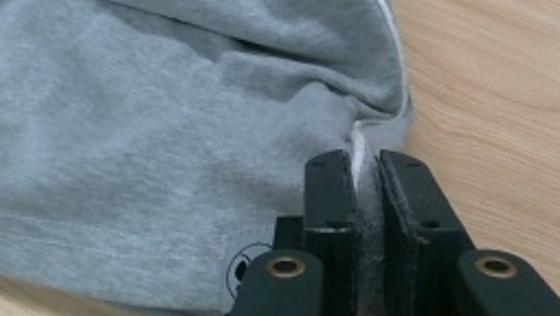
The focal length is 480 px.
Q: depth check: the grey cloth @ 108,62 beyond the spot at pixel 293,165? Return JSON.
A: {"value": true}
Q: Depth to the spot at pixel 38,308, please. In centimeters, please. Return JSON.
A: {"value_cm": 15.3}
Q: Can you tell how far the spot at pixel 71,167 is from the camera in centimeters? Return JSON.
A: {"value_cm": 16.1}
Q: For this photo, is the spot at pixel 258,71 or the spot at pixel 488,91 closer to the camera? Return JSON.
A: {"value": "spot at pixel 258,71"}
